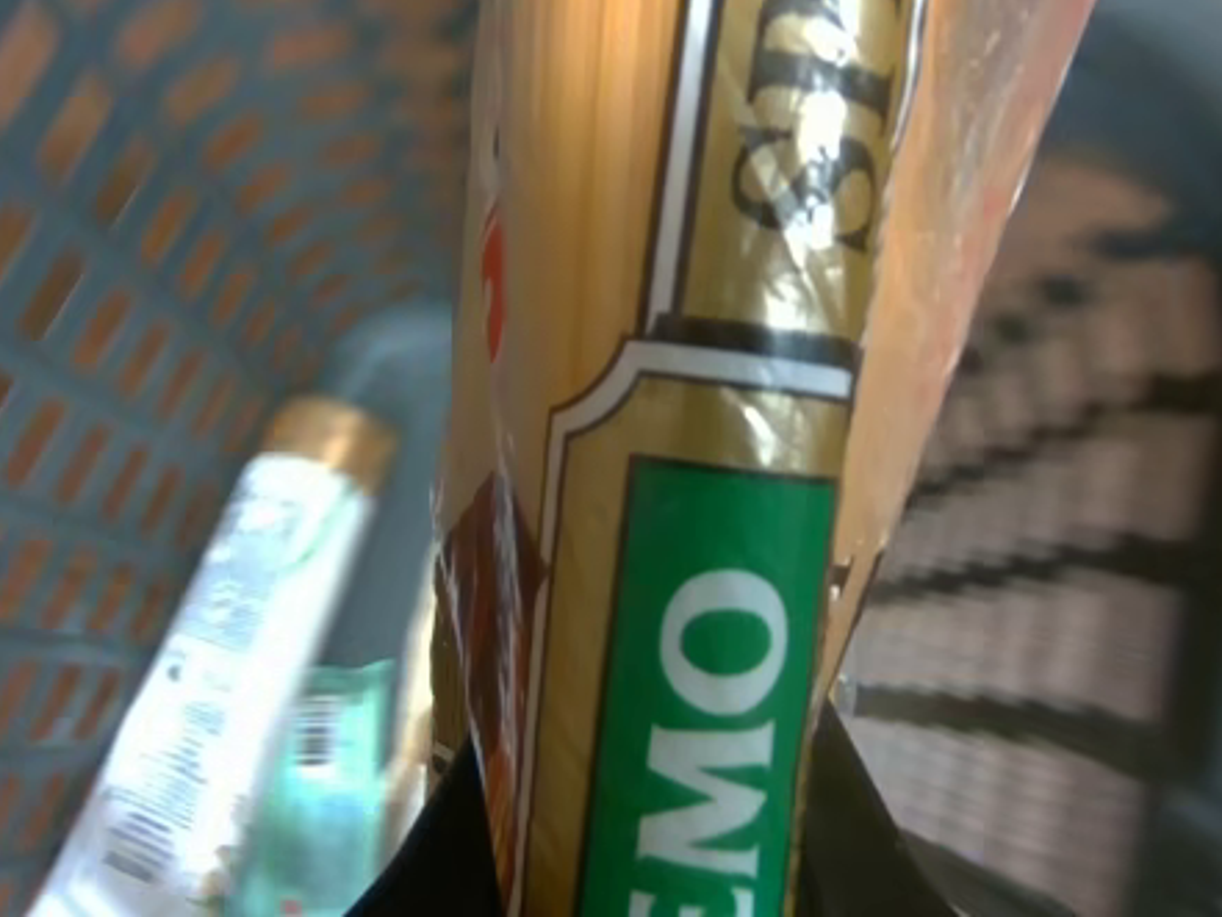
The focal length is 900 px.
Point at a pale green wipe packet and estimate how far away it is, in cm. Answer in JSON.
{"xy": [311, 857], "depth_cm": 32.3}
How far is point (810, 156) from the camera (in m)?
0.050
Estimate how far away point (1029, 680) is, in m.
0.201
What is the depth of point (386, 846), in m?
0.337
